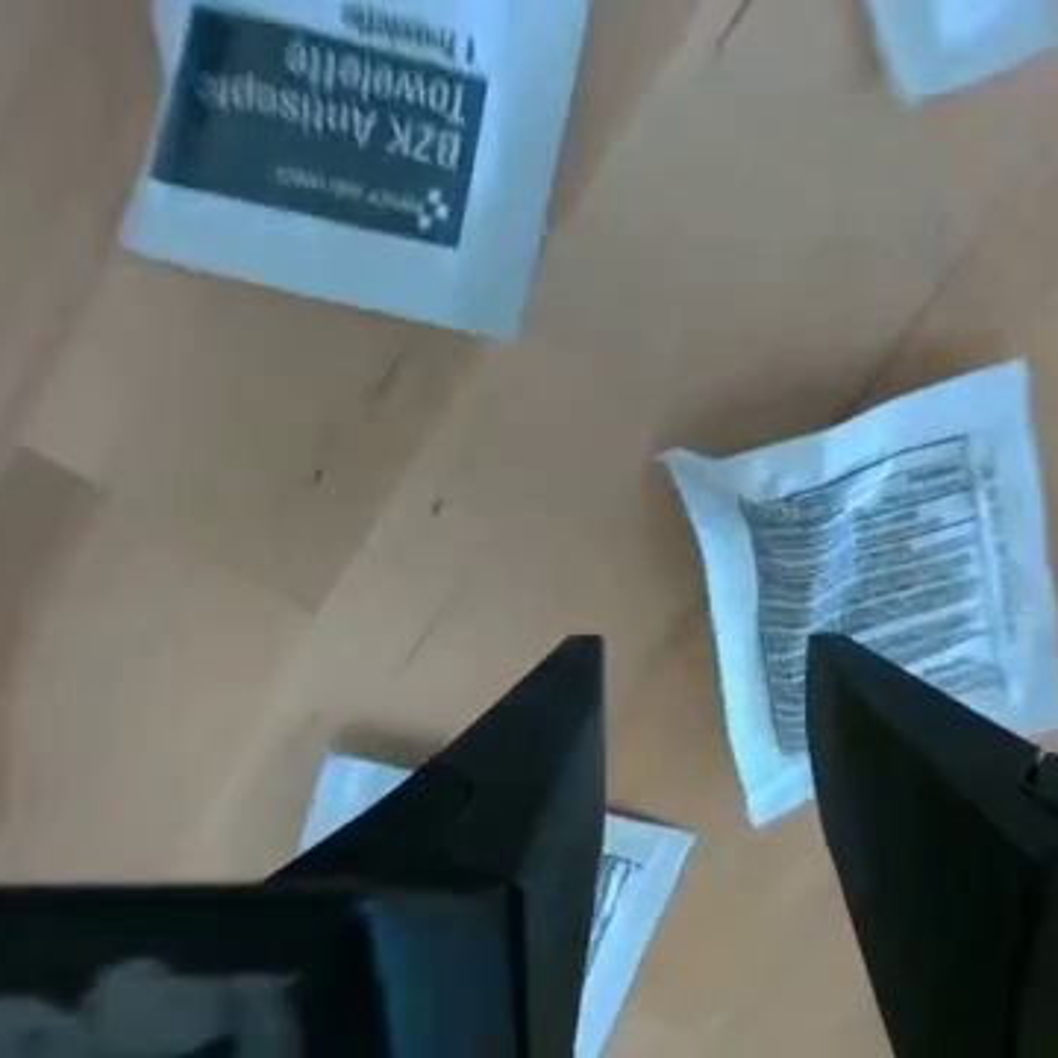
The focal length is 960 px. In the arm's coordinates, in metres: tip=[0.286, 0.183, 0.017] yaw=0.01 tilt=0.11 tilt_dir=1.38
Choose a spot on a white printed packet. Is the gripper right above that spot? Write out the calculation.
White printed packet: pixel (883, 583)
Where the gripper would land: (708, 611)
Gap right in the picture ≈ 0.024 m
Gap up in the picture ≈ 0.004 m
Picture right, in the arm's axes = (cos(yaw), sin(yaw)) = (cos(0.01), sin(0.01)) = (1.000, 0.010)
Picture up, in the arm's axes = (-sin(yaw), cos(yaw)) = (-0.010, 1.000)
Move = gap right * picture right + gap up * picture up = 0.024 * (1.000, 0.010) + 0.004 * (-0.010, 1.000) = (0.024, 0.004) m
Target = tip + move = (0.286, 0.183) + (0.024, 0.004) = (0.310, 0.187) m
Distance to move = sqrt(0.024^2 + 0.004^2) = 0.024 m
Lined up (within 0.02 m)? 0.024 >= 0.02, so no
